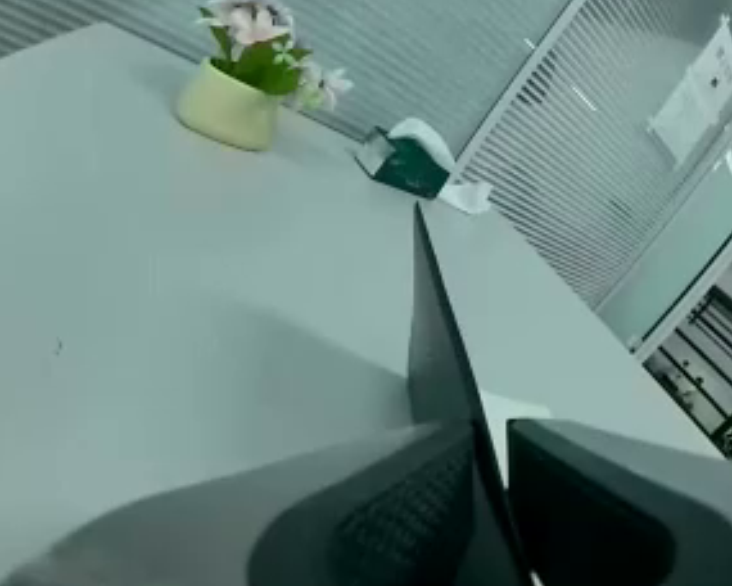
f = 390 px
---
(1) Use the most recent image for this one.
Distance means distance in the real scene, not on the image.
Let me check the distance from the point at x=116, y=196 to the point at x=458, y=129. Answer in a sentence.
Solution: The distance separating the point at x=116, y=196 and the point at x=458, y=129 is roughly 28.5 inches.
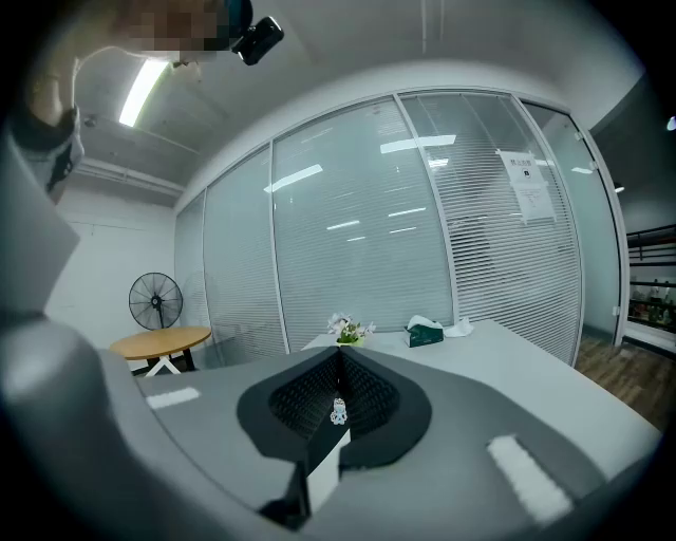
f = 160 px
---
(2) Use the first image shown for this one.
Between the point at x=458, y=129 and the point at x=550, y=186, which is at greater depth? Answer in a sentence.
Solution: Of the point at x=458, y=129 and the point at x=550, y=186, the one with the larger depth is the point at x=550, y=186.
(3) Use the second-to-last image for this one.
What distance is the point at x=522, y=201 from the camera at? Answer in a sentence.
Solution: The camera is separated from the point at x=522, y=201 by 39.2 inches.
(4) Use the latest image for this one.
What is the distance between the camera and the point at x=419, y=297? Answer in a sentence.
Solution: The picture puts the point at x=419, y=297 at a depth of 30.3 inches.
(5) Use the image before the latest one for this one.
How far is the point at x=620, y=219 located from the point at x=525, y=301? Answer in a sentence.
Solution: The point at x=620, y=219 and the point at x=525, y=301 sit about 36.8 inches from each other.
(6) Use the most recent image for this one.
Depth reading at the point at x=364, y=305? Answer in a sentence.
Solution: The estimated depth of the point at x=364, y=305 from the camera is 33.9 inches.
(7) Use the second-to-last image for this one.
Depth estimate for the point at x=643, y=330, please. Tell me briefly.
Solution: The depth of the point at x=643, y=330 is 73.7 inches.
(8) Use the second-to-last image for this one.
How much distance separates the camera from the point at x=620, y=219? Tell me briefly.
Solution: The depth at the point at x=620, y=219 is 45.4 inches.
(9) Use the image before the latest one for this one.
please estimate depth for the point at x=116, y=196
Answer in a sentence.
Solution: The z-distance from the camera to the point at x=116, y=196 is 11.4 inches.
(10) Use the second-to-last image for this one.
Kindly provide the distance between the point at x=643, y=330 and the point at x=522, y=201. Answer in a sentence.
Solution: The distance separating the point at x=643, y=330 and the point at x=522, y=201 is roughly 59.9 inches.
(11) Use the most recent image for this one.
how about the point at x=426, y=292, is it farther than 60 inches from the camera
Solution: no
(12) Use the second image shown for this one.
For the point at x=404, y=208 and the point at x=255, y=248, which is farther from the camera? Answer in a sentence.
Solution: Comparing how far the point at x=404, y=208 and the point at x=255, y=248 are from the camera, the farther is the point at x=255, y=248.
